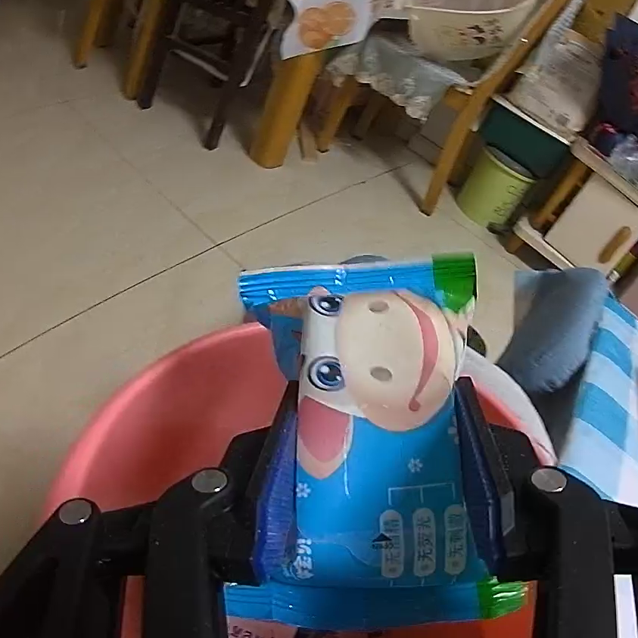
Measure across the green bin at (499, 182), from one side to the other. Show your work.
True span ≈ 19.5 cm
Edge pixels: (470, 175), (517, 205)
Apparent span = √((517 − 470)² + (205 − 175)²) = 56 px
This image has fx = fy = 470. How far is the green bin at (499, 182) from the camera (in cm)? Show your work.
Depth = focal length × true span ÷ apparent span = 470 × 19.5 ÷ 56 = 163.7 cm
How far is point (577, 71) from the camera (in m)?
1.344
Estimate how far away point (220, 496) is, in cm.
7.1
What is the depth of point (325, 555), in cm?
8.5
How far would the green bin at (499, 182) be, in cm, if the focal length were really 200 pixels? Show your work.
Depth = focal length × true span ÷ apparent span = 200 × 19.5 ÷ 56 = 69.6 cm
